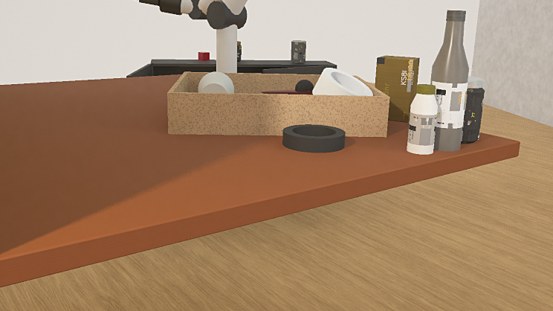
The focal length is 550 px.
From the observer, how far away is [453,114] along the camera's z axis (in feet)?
3.001

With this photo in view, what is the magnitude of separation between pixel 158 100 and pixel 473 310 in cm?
126.9

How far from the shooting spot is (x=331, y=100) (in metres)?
0.994

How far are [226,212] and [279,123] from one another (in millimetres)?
376

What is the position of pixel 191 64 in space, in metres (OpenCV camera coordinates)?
(-0.401, -0.429, 2.584)

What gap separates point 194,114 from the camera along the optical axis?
0.986 m

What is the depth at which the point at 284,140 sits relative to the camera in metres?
0.930

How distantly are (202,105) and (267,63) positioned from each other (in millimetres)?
1745

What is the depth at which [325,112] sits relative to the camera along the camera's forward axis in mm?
1000

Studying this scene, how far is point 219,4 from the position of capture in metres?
1.441

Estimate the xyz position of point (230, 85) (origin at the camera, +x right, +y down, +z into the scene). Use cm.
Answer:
(-9.9, -15.1, 119.0)

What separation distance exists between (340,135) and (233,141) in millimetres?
183

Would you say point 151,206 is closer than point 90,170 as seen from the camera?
Yes

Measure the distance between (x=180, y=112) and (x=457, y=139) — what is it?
1.586ft

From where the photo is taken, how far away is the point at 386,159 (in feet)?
2.860

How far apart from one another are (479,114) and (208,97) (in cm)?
48.1

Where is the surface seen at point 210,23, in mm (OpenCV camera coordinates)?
(-177, -356, 1476)

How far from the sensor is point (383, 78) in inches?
45.28

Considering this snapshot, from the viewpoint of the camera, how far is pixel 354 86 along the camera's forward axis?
3.589 feet
